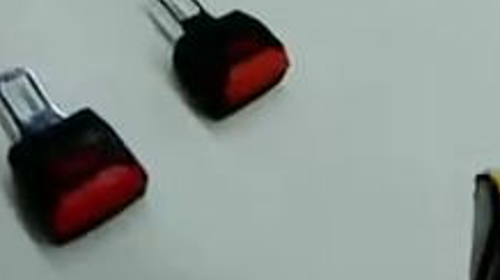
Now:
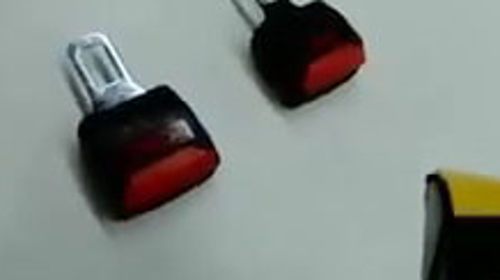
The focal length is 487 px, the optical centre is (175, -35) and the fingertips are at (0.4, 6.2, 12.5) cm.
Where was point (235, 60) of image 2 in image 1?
[158, 77]
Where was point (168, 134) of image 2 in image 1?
[95, 156]
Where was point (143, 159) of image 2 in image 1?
[72, 182]
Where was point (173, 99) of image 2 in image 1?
[96, 122]
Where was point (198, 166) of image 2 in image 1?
[126, 186]
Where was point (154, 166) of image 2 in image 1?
[84, 189]
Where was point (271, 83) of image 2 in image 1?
[195, 96]
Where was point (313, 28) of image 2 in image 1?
[232, 38]
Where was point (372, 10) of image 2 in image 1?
[297, 15]
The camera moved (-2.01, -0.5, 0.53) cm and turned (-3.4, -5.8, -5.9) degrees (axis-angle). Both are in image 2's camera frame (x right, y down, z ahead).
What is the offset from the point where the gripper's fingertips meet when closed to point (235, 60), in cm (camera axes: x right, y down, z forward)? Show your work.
Match in image 1: (158, 77)
Lens distortion: small
Corrected for the turn = (158, 77) rotated by (3.4, 5.8, 5.9) degrees = (197, 47)
Parallax in x = 197 - 235 = -38 px
Pixels from centre = 197 - 175 = 22 px
Depth = (focal length * move right - pixels from centre * move ahead) / parallax = (487 * (-2.01) - 22 * 0.53) / (-38) = (-978.87 - 11.66) / (-38) = -990.53 / (-38) = 26.1 cm
Right of the camera = (x - centre x) * depth / focal length = (235 - 175) * 26.1 / 487 = 3.2 cm
Down from the camera = (y - centre y) * depth / focal length = (60 - (-35)) * 26.1 / 487 = 5.1 cm
From the fingertips = (right, down, depth) - fingertips = (3.2, 5.1, 26.1) - (0.4, 6.2, 12.5) = (2.8, -1.1, 13.6) cm
Between the fingers? no
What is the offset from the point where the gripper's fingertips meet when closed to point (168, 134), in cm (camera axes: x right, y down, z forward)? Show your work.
Match in image 1: (95, 156)
Lens distortion: too large to triangulate
Estimated depth: about 19.4 cm
Right of the camera: about -0.3 cm
Down from the camera: about 7.0 cm
From the fingertips = (right, down, depth) - fingertips = (-0.3, 7.0, 19.4) - (0.4, 6.2, 12.5) = (-0.7, 0.8, 6.9) cm
Between the fingers? no
